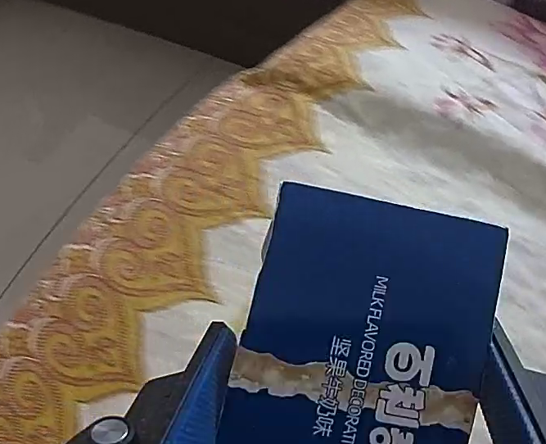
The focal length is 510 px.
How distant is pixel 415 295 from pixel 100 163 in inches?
25.36

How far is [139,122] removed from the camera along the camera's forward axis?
717mm

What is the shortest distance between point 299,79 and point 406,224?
27.1 centimetres

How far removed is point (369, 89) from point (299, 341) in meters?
0.274

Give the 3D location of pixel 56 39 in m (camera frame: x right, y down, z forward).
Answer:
(-0.419, -0.334, 0.849)

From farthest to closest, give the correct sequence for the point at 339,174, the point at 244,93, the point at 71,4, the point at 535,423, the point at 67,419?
the point at 71,4 → the point at 244,93 → the point at 339,174 → the point at 67,419 → the point at 535,423

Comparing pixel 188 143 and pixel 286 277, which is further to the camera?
pixel 188 143

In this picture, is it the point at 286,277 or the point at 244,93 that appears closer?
the point at 286,277

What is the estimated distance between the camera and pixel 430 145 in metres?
0.318

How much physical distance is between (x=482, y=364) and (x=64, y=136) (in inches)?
28.85

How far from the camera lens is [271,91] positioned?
0.358 meters

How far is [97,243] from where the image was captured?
0.962 feet

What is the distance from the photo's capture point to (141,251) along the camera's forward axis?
289 millimetres

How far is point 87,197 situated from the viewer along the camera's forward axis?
2.127ft

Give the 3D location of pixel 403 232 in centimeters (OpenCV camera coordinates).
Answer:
(2.8, 0.2, 10.7)

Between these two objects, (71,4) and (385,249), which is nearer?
(385,249)

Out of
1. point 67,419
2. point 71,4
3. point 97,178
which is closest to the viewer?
point 67,419

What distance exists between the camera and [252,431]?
0.098 m

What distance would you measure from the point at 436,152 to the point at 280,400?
254mm

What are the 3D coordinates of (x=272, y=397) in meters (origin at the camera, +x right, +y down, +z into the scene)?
(-0.001, 0.036, 0.100)

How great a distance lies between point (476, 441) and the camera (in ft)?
0.721

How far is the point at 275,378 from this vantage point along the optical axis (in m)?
0.102
